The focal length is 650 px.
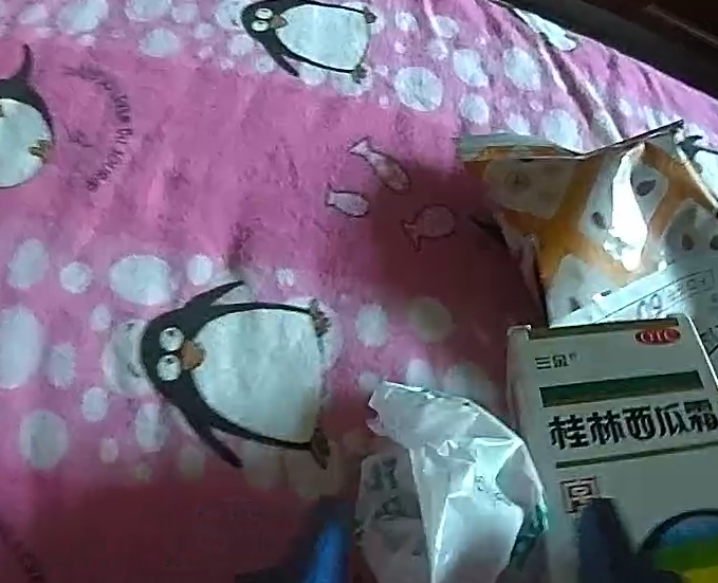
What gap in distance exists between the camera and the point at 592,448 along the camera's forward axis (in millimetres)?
129

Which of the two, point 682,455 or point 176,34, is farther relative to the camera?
point 176,34

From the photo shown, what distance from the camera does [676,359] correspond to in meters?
0.143

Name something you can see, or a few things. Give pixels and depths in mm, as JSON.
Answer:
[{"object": "white medicine box", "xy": [642, 433], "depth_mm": 131}, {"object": "crumpled white wrapper", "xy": [446, 507], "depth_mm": 113}, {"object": "orange-patterned packet", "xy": [610, 211], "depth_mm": 184}]

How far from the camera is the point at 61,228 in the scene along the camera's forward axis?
0.575 ft

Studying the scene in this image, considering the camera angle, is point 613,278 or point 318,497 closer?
point 318,497

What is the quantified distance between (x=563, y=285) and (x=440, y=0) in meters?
0.160

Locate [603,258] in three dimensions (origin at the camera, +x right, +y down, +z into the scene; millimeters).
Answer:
(70, -10, 180)

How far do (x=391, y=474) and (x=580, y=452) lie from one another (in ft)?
0.133

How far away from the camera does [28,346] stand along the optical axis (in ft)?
0.516

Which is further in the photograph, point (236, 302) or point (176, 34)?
point (176, 34)

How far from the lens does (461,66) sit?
24.9 centimetres

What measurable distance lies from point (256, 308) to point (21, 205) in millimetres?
79

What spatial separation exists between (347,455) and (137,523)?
5.7 centimetres

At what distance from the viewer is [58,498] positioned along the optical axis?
142mm

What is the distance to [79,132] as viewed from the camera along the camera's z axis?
0.191 meters

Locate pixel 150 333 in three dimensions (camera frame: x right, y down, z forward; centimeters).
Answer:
(-5.6, 1.0, 16.8)

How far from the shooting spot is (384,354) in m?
0.182
